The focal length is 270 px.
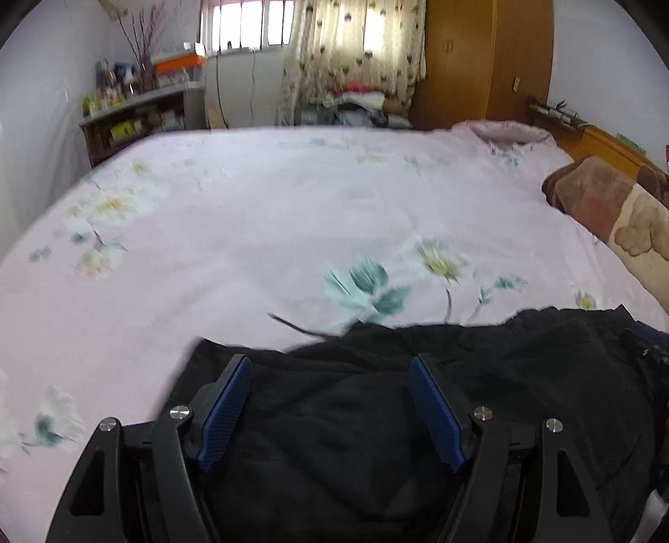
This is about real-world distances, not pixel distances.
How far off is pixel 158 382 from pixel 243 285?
128 mm

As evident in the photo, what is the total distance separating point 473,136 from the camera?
1.026 meters

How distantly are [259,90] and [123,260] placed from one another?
1.645m

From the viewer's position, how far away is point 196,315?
22.3cm

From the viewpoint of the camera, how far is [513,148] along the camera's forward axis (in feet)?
2.901

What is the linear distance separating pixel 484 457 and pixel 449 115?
5.517 feet

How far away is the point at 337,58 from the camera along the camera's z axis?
4.376 ft

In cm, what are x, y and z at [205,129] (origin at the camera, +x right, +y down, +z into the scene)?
(-77.0, -87.4, 134.6)

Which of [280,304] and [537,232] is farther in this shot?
[537,232]

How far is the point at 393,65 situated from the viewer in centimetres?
136.6

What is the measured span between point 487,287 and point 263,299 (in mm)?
265

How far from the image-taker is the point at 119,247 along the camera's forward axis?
0.270 metres

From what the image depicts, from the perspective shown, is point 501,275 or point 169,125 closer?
point 501,275

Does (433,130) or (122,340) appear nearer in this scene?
(122,340)

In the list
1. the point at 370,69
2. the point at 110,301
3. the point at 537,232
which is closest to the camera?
the point at 110,301

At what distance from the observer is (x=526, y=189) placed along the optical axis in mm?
659

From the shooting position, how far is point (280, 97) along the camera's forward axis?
55.87 inches

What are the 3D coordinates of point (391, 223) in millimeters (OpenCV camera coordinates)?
(83, -71, 388)

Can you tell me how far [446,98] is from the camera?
1.257 m

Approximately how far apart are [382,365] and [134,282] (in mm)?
260

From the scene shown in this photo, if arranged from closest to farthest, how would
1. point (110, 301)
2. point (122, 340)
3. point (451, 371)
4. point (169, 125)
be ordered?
point (451, 371) → point (122, 340) → point (110, 301) → point (169, 125)

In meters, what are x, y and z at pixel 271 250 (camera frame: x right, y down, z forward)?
(-0.073, -0.025, 0.308)

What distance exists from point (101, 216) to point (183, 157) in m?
0.314
